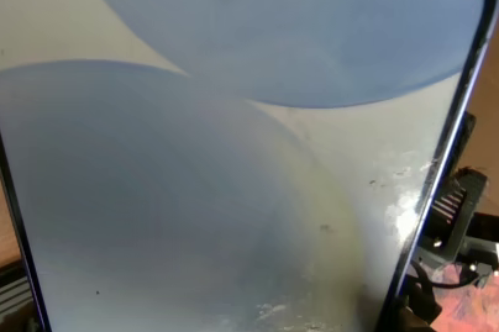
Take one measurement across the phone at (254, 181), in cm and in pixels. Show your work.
True span ≈ 7.8 cm
Endpoints: (4, 181), (439, 181)
Apparent span = 439 - 4 = 435 px
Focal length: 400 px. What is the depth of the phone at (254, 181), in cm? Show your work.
Depth = focal length × true span / apparent span = 400 × 7.8 / 435 = 7.2 cm
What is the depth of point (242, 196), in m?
0.073
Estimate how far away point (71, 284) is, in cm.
8.3
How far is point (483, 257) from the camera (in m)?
0.368
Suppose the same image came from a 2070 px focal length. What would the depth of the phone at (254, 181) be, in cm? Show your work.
Depth = focal length × true span / apparent span = 2070 × 7.8 / 435 = 37.1 cm
